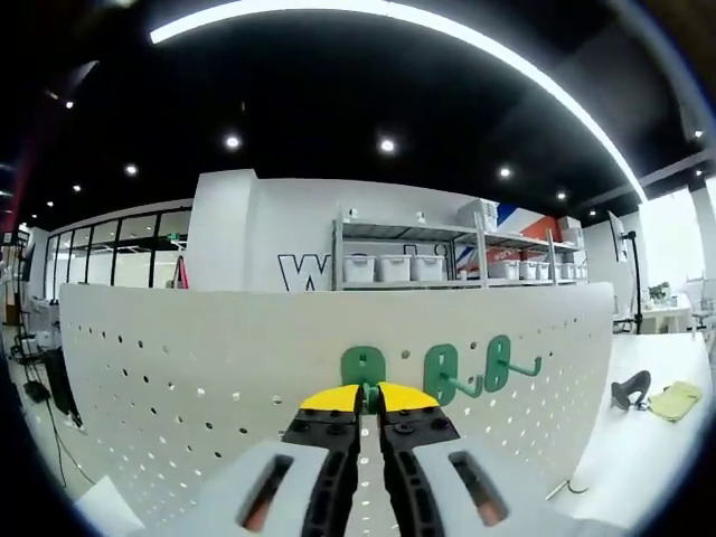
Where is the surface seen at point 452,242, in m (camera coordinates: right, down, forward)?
(1.155, -0.418, 2.914)

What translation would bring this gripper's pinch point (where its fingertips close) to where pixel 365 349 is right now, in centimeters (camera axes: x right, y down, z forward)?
(0.3, -0.8, 0.6)

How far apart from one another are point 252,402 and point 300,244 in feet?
8.316

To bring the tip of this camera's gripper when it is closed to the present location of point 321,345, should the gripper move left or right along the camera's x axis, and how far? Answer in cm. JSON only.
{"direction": "left", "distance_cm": 2.1}

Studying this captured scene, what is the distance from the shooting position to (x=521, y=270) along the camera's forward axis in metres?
2.520

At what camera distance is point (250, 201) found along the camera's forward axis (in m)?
2.304

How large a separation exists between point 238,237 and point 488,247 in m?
3.175

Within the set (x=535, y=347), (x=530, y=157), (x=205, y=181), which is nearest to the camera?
(x=535, y=347)

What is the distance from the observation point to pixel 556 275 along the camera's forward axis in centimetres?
271.1

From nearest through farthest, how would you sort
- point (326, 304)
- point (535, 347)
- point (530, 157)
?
point (326, 304) < point (535, 347) < point (530, 157)

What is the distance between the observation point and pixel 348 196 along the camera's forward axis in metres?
2.727

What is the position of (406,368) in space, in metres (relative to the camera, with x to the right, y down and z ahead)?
(0.026, 0.057, 0.134)

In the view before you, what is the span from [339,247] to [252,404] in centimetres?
187.2

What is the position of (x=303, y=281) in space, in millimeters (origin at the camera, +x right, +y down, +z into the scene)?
(-648, 76, 2494)

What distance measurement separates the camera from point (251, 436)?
11.1 cm

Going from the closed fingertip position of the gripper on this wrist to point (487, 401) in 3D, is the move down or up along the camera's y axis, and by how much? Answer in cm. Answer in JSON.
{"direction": "down", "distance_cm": 4.5}

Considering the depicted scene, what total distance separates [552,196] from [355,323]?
15.232ft

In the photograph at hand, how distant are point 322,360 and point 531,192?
4.314 m

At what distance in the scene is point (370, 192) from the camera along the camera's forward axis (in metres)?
2.796

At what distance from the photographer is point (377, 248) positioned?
8.914 feet

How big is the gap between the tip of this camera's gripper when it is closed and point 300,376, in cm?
3.4

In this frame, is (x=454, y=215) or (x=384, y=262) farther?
(x=454, y=215)

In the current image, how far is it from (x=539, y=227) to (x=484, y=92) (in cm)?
291.9

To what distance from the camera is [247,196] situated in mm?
2231

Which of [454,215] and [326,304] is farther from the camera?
[454,215]

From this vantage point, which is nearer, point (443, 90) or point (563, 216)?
point (443, 90)

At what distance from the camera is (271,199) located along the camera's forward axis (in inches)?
99.54
